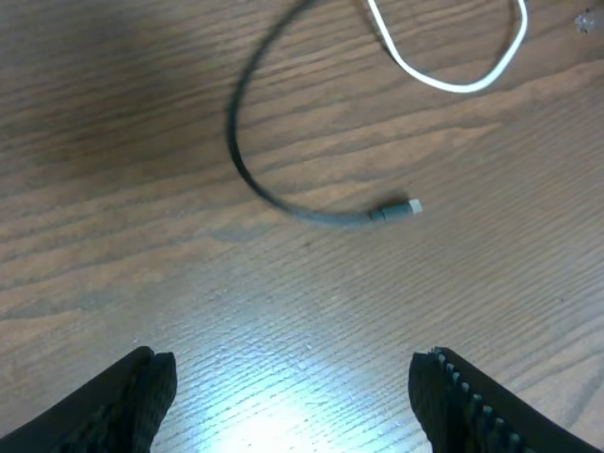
**Question:** From the point at (574, 61), how far is the point at (150, 225) in cm? Leave out the unit.
**Answer:** 32.5

**Question:** Can you estimate how far the point at (276, 258) is from the point at (448, 144) in cm? Leave out the unit.
**Answer:** 14.0

**Question:** How far apart, point to point, are the point at (376, 259) and the point at (68, 188) in cm? Leave out the unit.
**Answer:** 18.2

**Question:** Where along the depth axis is the point at (376, 259), counting from the camera in cm? Leave out the unit.
**Answer:** 25.7

